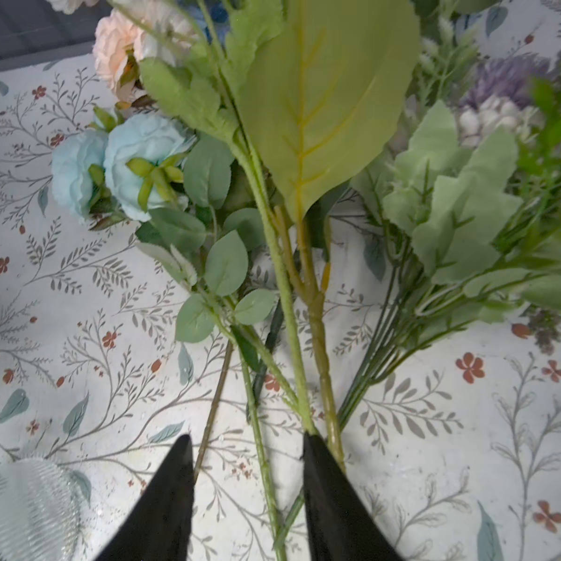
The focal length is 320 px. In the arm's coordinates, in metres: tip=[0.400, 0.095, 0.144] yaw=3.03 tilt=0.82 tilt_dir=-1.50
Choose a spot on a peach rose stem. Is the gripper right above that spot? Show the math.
Peach rose stem: at (212, 417)
Where the gripper would land: (284, 417)
Error right in the image: about -0.050 m
Error up in the image: about -0.001 m
Image right, in the arm's axes = (cos(yaw), sin(yaw)) = (cos(3.03), sin(3.03)) = (-0.994, 0.111)
Image up, in the arm's axes = (-sin(yaw), cos(yaw)) = (-0.111, -0.994)
Move = error right * image right + error up * image up = -0.050 * (-0.994, 0.111) + (-0.001) * (-0.111, -0.994) = (0.050, -0.005) m
Target = tip + move = (0.400, 0.095) + (0.050, -0.005) = (0.450, 0.090) m
Distance to move = sqrt(0.050^2 + (-0.005)^2) = 0.050 m
Lined up (within 0.02 m)? 0.050 >= 0.02, so no
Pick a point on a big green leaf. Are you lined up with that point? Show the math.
Big green leaf: at (321, 96)
Where the gripper would land: (284, 417)
Error right in the image: about 0.035 m
Error up in the image: about 0.150 m
Image right, in the arm's axes = (cos(yaw), sin(yaw)) = (cos(3.03), sin(3.03)) = (-0.994, 0.111)
Image up, in the arm's axes = (-sin(yaw), cos(yaw)) = (-0.111, -0.994)
Move = error right * image right + error up * image up = 0.035 * (-0.994, 0.111) + 0.150 * (-0.111, -0.994) = (-0.051, -0.145) m
Target = tip + move = (0.400, 0.095) + (-0.051, -0.145) = (0.349, -0.050) m
Distance to move = sqrt((-0.051)^2 + (-0.145)^2) = 0.154 m
Lined up (within 0.02 m)? 0.154 >= 0.02, so no
